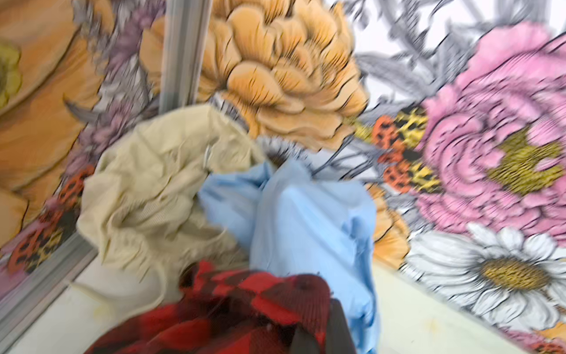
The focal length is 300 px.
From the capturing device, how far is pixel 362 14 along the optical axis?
13.24 inches

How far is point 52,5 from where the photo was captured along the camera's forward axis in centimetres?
26.4

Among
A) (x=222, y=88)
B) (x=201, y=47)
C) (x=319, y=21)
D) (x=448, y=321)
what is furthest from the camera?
(x=448, y=321)

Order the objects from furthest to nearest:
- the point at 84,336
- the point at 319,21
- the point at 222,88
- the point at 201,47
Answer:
1. the point at 222,88
2. the point at 201,47
3. the point at 84,336
4. the point at 319,21

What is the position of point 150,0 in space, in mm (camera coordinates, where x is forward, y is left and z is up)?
(353, 149, 191)

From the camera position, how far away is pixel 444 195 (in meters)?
0.45

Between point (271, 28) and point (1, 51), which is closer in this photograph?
point (1, 51)

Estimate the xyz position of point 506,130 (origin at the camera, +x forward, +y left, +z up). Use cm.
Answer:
(34.7, -29.2, 5.7)

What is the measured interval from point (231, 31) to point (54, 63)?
20.8cm

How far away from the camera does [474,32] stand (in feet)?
0.98

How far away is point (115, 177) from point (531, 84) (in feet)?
1.74

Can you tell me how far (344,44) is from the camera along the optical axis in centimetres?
36.8

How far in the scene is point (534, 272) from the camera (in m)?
0.47

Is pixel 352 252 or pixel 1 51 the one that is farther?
pixel 352 252

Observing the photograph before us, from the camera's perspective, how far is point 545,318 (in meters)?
0.52

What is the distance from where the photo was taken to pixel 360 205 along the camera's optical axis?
0.46 m

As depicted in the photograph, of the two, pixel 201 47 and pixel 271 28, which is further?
pixel 201 47

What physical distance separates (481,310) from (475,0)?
0.56 metres

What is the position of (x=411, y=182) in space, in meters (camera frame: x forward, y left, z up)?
(0.459, -0.209, -0.007)

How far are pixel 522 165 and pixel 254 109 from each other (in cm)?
40.5

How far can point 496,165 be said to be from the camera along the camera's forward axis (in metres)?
0.38

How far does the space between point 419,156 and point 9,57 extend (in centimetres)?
45.2

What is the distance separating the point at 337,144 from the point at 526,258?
363mm
